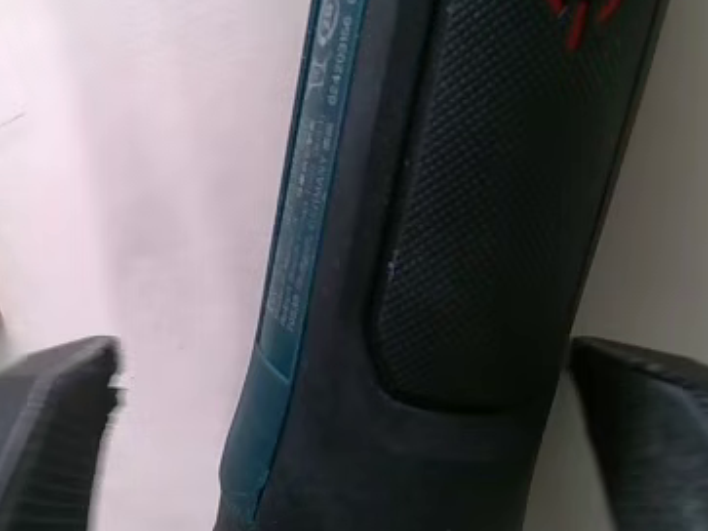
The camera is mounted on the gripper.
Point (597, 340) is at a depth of 10 centimeters.
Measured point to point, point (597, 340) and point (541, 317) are 2 centimeters apart.
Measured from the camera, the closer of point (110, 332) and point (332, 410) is point (332, 410).
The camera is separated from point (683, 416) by 8 centimeters.
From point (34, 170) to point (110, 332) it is 3 centimeters.
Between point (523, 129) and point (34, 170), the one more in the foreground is point (523, 129).
